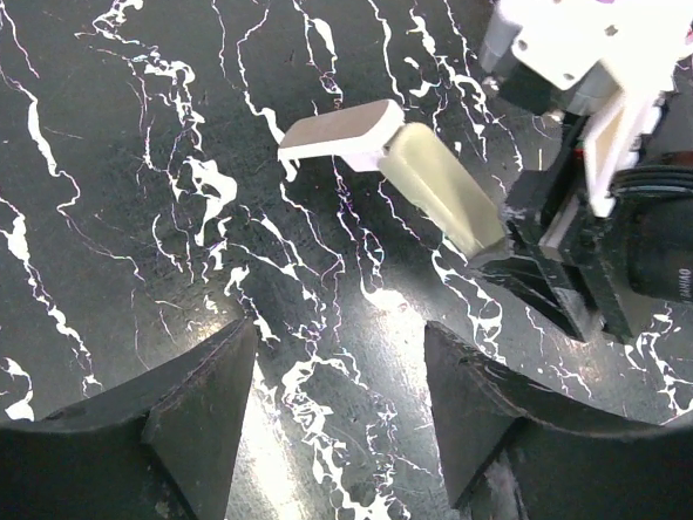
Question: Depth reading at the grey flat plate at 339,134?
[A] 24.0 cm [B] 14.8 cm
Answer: [A] 24.0 cm

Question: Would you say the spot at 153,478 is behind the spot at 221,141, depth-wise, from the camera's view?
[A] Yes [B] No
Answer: [B] No

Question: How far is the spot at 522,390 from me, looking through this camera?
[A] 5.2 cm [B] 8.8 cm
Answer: [B] 8.8 cm

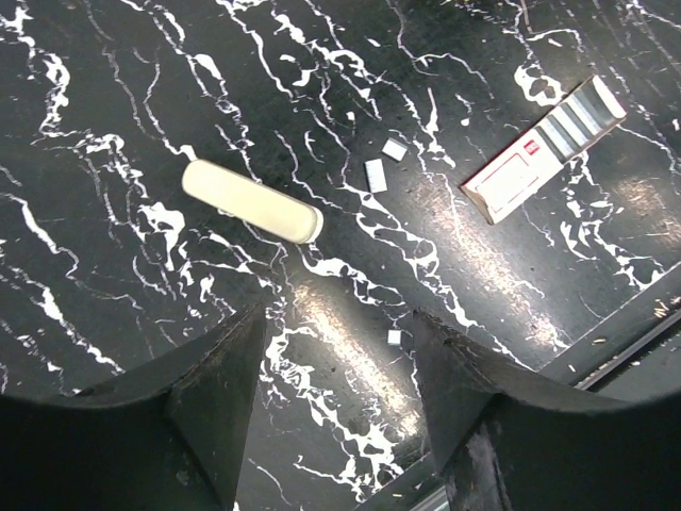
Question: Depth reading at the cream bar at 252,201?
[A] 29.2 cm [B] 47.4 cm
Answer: [A] 29.2 cm

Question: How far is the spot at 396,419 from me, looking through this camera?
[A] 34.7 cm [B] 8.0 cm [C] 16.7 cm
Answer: [A] 34.7 cm

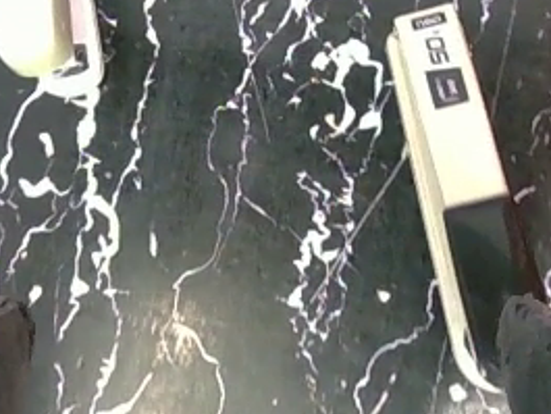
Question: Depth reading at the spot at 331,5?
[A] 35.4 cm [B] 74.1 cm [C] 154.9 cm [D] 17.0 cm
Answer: [A] 35.4 cm

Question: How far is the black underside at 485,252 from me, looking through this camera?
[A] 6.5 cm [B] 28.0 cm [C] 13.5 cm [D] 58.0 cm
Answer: [B] 28.0 cm

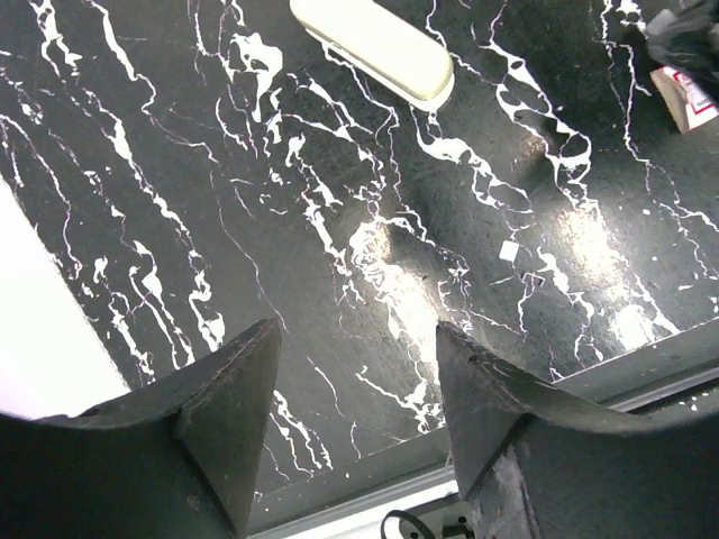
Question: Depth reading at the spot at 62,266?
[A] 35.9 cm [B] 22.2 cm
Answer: [A] 35.9 cm

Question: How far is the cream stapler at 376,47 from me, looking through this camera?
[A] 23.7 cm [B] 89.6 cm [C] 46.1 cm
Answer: [A] 23.7 cm

